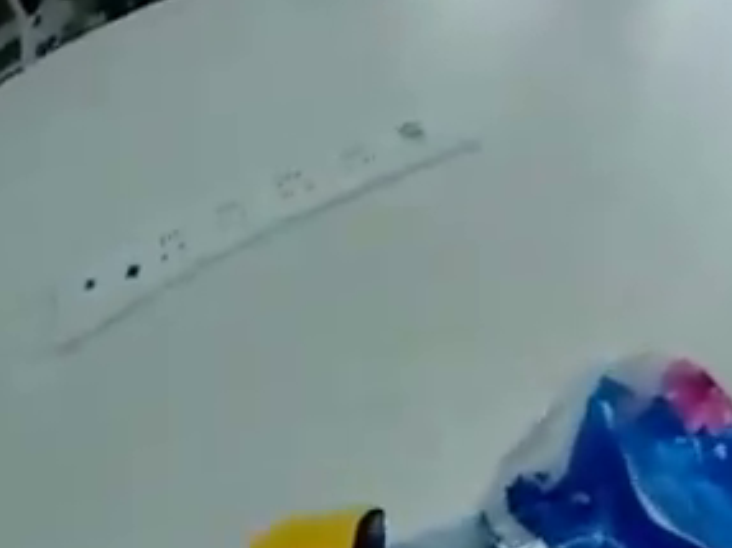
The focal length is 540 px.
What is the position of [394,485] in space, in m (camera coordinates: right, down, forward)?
(0.007, 0.081, 0.200)

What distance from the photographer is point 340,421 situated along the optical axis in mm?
223

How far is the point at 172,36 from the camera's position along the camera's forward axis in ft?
1.88

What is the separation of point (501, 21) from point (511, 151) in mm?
231

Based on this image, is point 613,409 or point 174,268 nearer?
point 613,409

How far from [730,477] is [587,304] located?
0.11 meters

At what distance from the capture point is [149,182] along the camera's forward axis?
369mm

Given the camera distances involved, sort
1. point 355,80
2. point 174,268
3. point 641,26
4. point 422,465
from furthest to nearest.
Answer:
point 641,26 > point 355,80 > point 174,268 > point 422,465

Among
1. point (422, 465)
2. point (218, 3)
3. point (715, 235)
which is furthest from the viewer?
point (218, 3)

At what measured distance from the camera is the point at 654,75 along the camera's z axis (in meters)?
0.39

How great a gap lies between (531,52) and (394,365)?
1.065 feet

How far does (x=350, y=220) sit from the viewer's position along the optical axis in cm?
30.5

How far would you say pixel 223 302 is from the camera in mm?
279

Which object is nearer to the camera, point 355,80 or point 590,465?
point 590,465

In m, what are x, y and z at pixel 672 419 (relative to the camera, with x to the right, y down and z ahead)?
(0.106, 0.054, 0.166)

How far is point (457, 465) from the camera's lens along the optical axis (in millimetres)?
201

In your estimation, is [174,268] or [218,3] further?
[218,3]

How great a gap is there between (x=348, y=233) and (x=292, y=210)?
4.4cm

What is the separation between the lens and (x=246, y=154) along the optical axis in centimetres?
36.9

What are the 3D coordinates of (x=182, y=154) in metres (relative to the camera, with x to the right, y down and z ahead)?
(-0.144, -0.085, 0.385)

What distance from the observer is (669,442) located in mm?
161

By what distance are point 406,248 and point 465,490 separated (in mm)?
132

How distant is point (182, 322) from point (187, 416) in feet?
0.18
